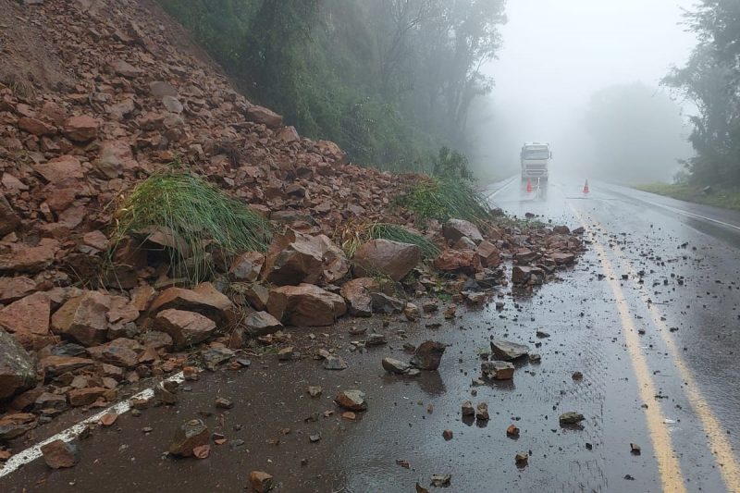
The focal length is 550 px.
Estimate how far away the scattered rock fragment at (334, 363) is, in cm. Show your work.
Edges: (323, 363), (346, 364)
Real size ≈ 21.7 cm
Size in the image = sqrt((346 - 323)^2 + (364 - 363)^2) = 23 px
Depth = focal length * real size / size in the image = 550 * 21.7 / 23 = 518.9 cm
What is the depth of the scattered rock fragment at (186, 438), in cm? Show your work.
Edges: (169, 454), (206, 424)
Real size ≈ 30.0 cm
Size in the image = sqrt((206 - 169)^2 + (454 - 424)^2) = 48 px
Depth = focal length * real size / size in the image = 550 * 30.0 / 48 = 343.8 cm
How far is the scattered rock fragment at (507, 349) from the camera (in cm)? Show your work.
Edges: (490, 347), (529, 354)
Real size ≈ 37.2 cm
Size in the image = sqrt((529 - 490)^2 + (354 - 347)^2) = 40 px
Depth = focal length * real size / size in the image = 550 * 37.2 / 40 = 511.5 cm
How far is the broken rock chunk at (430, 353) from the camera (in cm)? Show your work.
Edges: (432, 340), (420, 370)
Real size ≈ 28.7 cm
Size in the image = sqrt((432 - 420)^2 + (370 - 340)^2) = 32 px
Depth = focal length * real size / size in the image = 550 * 28.7 / 32 = 493.3 cm
